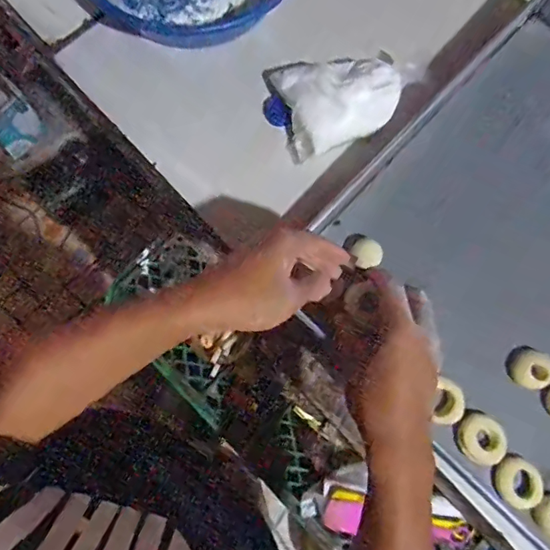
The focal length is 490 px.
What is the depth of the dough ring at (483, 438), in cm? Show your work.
Opposite edges: (459, 421), (503, 457)
Actual span ≈ 5.7 cm
Span in pixels = √((503 − 459)² + (457 − 421)²) = 57 px
Depth = focal length × actual span ÷ span in pixels = 490 × 5.7 ÷ 57 = 49.0 cm
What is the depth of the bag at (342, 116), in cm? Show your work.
Opposite edges: (262, 106), (397, 106)
Actual span ≈ 14.5 cm
Span in pixels = 397 − 262 = 135 px
Depth = focal length × actual span ÷ span in pixels = 490 × 14.5 ÷ 135 = 52.6 cm
